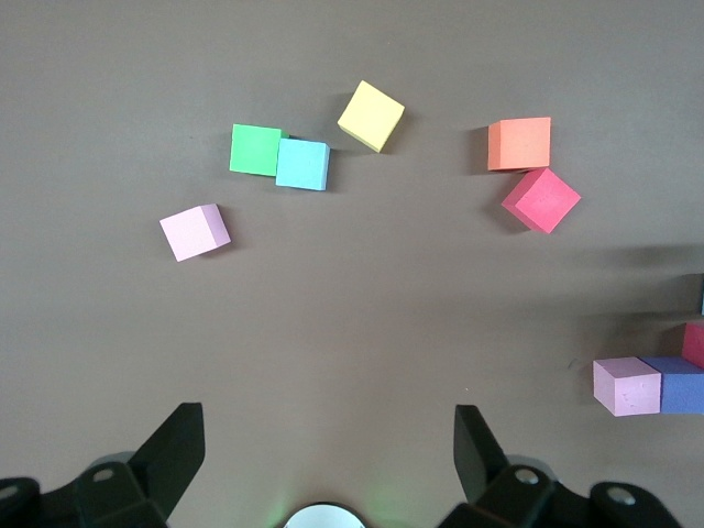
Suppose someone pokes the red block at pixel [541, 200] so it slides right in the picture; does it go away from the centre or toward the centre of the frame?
away from the centre
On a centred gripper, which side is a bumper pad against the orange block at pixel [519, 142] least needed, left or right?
left
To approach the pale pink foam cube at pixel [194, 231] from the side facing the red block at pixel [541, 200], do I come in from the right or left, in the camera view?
right
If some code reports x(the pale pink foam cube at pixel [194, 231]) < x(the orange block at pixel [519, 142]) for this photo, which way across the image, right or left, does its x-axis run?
right
